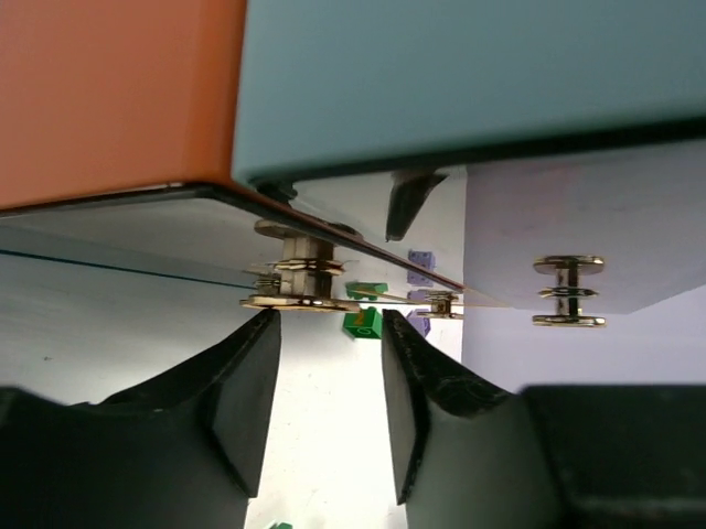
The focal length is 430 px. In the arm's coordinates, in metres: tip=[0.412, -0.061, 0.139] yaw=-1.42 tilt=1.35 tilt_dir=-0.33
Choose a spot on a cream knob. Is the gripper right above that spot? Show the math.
Cream knob: pixel (296, 276)
Going straight down, the gripper lands at: (97, 321)
Gap right in the image ≈ -0.028 m, ignoring height (the point only appears right of the landing spot because of the viewpoint)
Gap up in the image ≈ 0.010 m
Image right, in the arm's axes = (cos(yaw), sin(yaw)) = (cos(-1.42), sin(-1.42)) = (0.150, -0.989)
Image up, in the arm's axes = (-sin(yaw), cos(yaw)) = (0.989, 0.150)
Move = gap right * image right + gap up * image up = -0.028 * (0.150, -0.989) + 0.010 * (0.989, 0.150) = (0.006, 0.029) m
Target = tip + move = (0.412, -0.061) + (0.006, 0.029) = (0.418, -0.032) m
Length of the move = sqrt(0.006^2 + 0.029^2) = 0.030 m
Lined up (within 0.02 m)? 0.030 >= 0.02, so no
